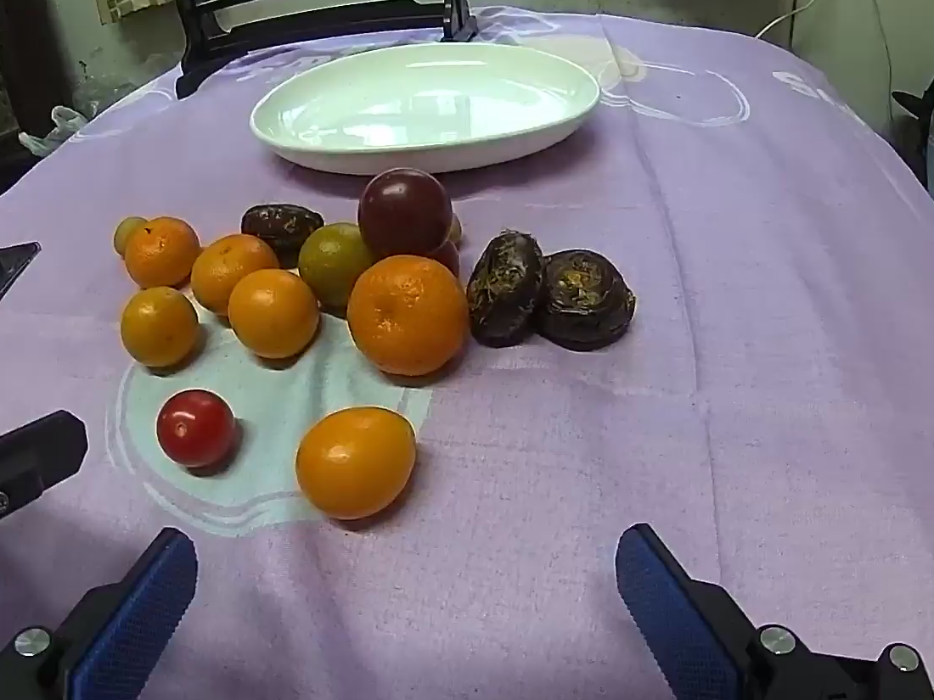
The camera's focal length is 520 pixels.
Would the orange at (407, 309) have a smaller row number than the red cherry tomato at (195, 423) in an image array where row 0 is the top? yes
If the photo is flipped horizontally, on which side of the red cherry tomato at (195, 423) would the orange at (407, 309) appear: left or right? left
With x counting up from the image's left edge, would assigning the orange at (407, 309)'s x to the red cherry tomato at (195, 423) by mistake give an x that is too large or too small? too large
